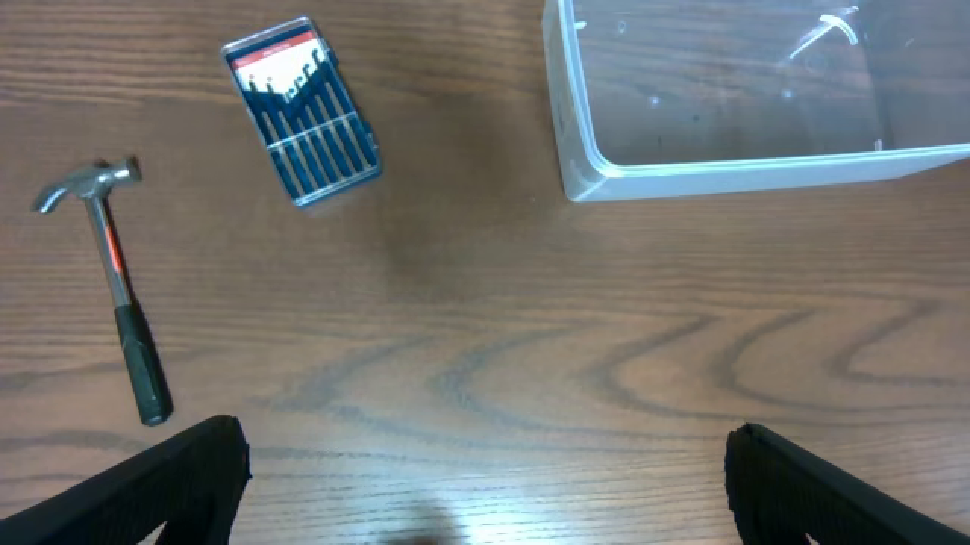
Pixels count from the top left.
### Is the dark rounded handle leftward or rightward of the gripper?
left

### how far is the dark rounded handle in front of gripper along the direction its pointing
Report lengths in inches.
7.0in

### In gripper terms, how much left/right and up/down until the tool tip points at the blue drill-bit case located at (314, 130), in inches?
left: 5.0in, up: 0.3in

